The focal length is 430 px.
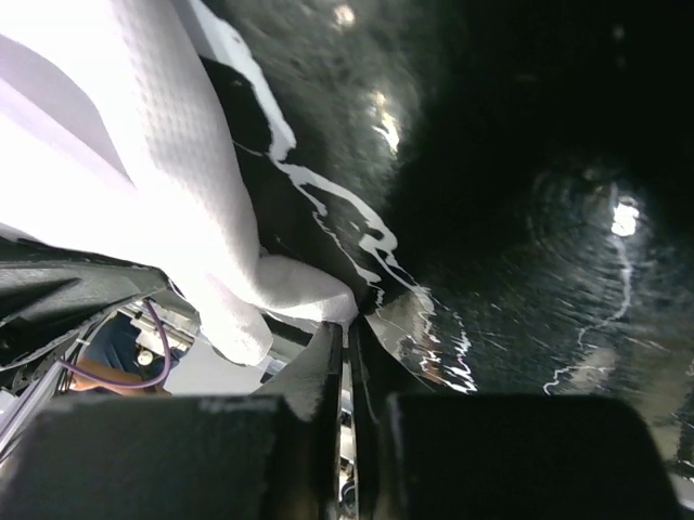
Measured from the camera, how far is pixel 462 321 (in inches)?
4.27

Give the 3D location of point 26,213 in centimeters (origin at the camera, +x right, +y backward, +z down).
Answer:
(-11.6, -15.0, -1.8)

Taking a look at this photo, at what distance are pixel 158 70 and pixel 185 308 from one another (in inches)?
14.30

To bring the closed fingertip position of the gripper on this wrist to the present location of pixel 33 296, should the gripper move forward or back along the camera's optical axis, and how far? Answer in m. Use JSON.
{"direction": "forward", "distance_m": 0.032}

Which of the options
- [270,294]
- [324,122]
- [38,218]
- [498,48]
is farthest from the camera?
[38,218]

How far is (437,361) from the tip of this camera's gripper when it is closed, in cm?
3.8

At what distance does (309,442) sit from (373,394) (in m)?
0.032

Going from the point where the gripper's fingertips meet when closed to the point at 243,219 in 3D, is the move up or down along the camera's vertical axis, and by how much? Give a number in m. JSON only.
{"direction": "up", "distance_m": 0.029}

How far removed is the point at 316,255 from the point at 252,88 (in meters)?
0.057

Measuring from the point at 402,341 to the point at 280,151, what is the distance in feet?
0.321

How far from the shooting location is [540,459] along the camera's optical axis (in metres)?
0.031

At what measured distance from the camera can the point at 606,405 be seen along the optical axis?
0.112 ft

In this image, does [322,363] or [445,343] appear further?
[445,343]

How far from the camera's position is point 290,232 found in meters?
0.108

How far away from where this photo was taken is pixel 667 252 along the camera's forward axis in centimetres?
5.3

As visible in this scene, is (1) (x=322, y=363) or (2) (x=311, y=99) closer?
(2) (x=311, y=99)

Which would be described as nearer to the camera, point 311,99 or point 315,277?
point 311,99

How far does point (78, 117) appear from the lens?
85mm

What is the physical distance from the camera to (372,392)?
0.254 feet

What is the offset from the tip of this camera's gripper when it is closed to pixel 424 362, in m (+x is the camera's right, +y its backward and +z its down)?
(0.031, -0.020, 0.020)

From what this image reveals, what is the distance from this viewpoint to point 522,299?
3.27 inches

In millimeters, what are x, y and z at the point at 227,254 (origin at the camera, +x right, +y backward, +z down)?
(-28, -96, -2)

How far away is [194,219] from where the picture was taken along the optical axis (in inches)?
3.32

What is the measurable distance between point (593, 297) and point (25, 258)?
0.197 m

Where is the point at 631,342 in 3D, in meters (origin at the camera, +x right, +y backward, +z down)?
(0.052, -0.078, 0.015)

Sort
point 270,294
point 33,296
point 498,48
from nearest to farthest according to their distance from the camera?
point 498,48
point 270,294
point 33,296

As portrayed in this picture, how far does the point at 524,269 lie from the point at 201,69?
0.061m
